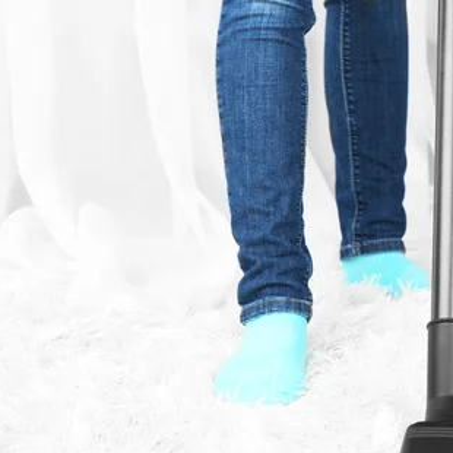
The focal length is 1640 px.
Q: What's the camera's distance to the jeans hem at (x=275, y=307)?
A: About 1.77 m.
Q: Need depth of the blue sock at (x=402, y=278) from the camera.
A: Somewhere near 2.08 m.
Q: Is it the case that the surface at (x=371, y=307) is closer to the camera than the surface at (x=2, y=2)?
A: Yep
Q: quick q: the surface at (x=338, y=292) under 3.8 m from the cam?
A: Yep
